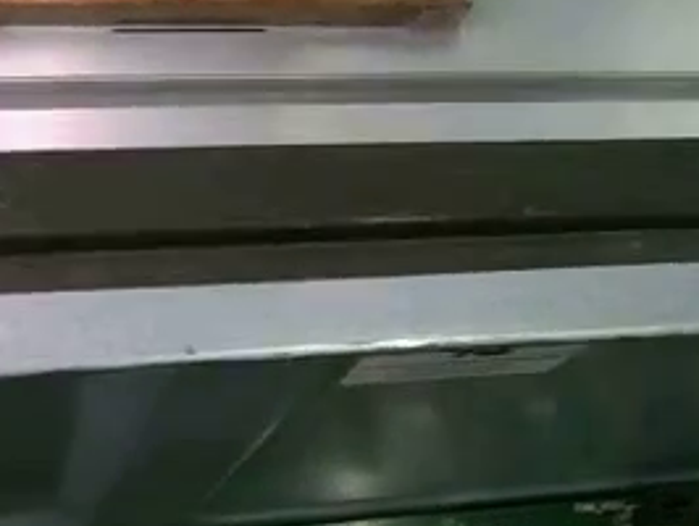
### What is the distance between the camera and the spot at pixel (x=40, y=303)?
approx. 79 mm

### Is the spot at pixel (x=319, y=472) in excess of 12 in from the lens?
no

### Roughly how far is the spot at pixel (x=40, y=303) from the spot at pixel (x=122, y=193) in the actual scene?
approx. 11 mm

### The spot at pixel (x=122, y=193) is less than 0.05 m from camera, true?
no

